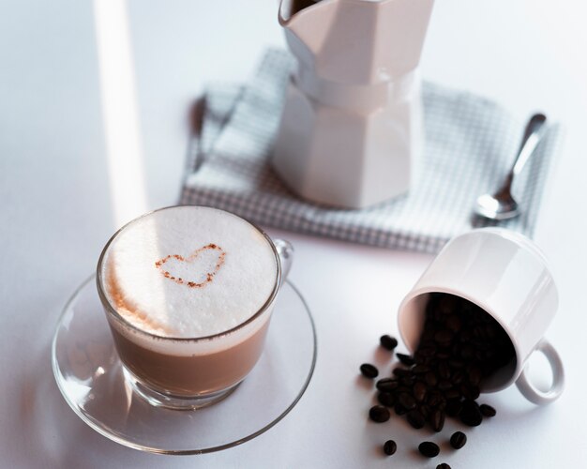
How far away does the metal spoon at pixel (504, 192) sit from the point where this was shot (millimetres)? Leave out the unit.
737
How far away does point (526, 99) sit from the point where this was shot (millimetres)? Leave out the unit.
828
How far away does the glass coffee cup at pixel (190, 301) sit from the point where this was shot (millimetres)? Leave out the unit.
567
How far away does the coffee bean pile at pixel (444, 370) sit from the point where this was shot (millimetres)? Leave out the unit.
626
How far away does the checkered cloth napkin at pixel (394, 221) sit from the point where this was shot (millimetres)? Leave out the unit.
722
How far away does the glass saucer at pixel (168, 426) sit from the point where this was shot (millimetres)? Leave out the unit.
592
